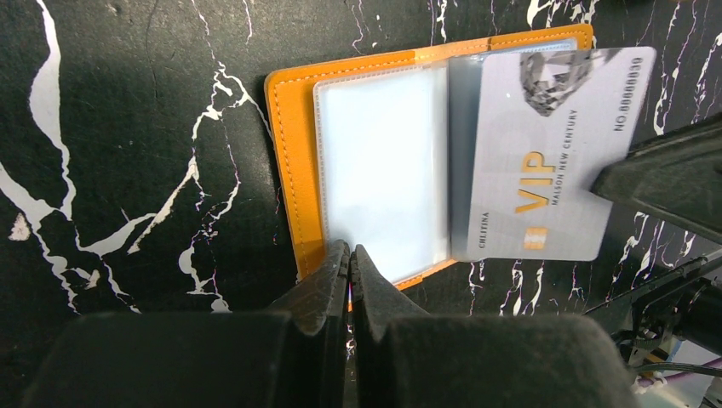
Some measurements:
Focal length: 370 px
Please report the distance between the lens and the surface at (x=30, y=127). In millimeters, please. 96 mm
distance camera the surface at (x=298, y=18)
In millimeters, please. 120 mm
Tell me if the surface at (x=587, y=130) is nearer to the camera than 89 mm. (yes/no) no
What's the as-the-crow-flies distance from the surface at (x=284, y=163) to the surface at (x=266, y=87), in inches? 1.0 in
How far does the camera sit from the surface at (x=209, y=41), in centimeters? 11.0 cm
